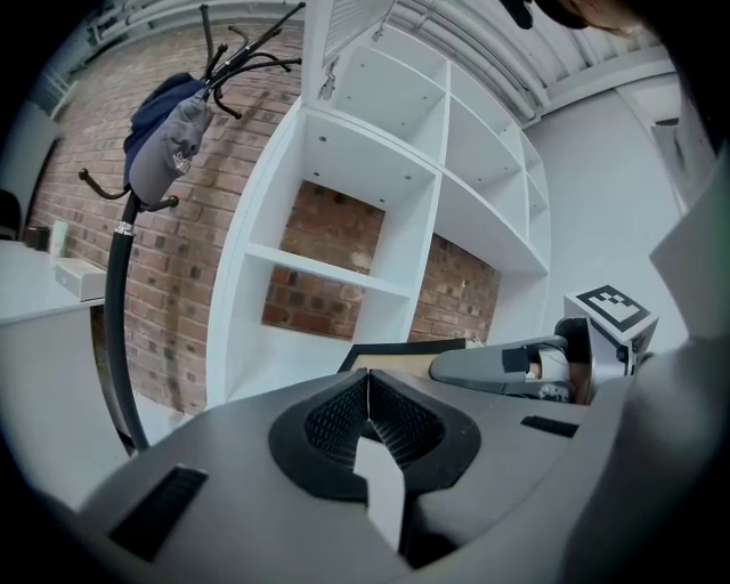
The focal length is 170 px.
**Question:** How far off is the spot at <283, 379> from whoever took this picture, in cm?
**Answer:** roughly 32.3 centimetres

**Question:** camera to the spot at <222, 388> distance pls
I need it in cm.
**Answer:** roughly 19.3 centimetres

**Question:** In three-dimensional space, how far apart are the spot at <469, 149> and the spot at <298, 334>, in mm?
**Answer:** roughly 855 millimetres

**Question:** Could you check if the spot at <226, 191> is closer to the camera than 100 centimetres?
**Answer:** yes

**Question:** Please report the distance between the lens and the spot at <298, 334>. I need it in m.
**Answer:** roughly 0.449 metres

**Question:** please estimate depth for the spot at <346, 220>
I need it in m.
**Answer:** roughly 0.549 metres

